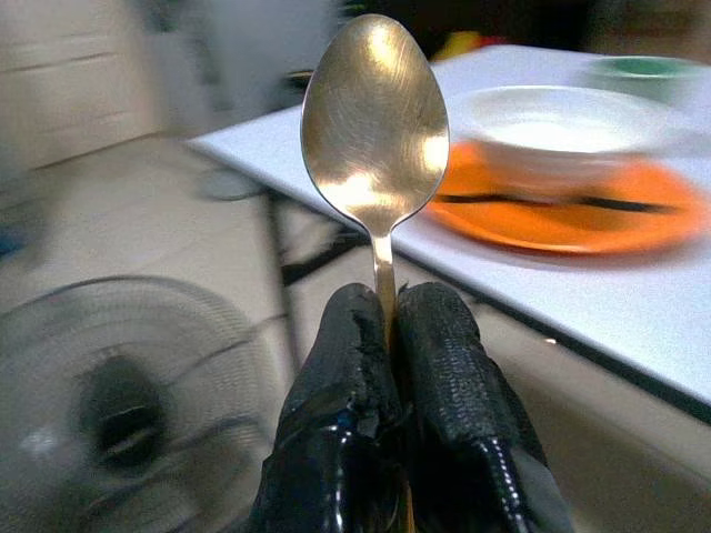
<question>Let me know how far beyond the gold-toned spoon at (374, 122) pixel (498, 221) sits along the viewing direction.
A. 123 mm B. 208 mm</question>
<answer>B</answer>
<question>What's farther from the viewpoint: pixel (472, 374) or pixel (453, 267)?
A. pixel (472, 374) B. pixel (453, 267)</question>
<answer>B</answer>
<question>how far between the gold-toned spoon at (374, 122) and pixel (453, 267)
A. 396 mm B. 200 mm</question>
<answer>B</answer>
